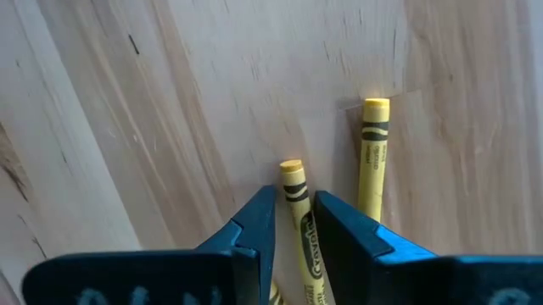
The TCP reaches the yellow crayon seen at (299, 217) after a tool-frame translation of 2 mm left, 3 mm down and 7 mm back.
